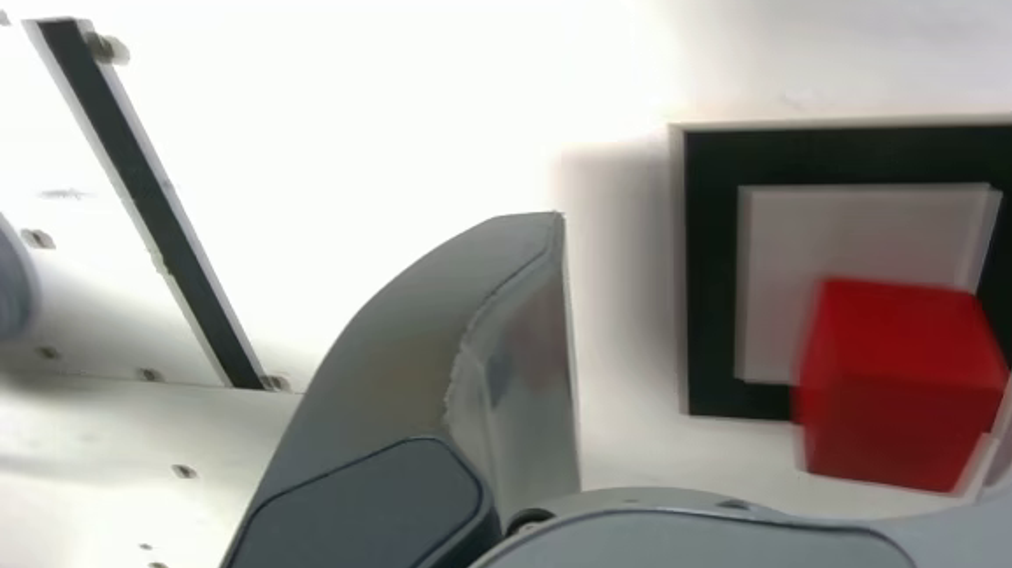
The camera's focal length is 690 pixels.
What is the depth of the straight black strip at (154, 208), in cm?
24.7
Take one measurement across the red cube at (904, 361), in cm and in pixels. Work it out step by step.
Actual span ≈ 5.4 cm
Endpoints: (887, 482), (915, 286)
Span in the image = √((915 - 887)² + (482 - 286)²) = 198 px
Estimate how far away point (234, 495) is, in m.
0.34
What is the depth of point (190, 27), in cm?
19.4
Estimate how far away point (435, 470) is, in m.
0.07
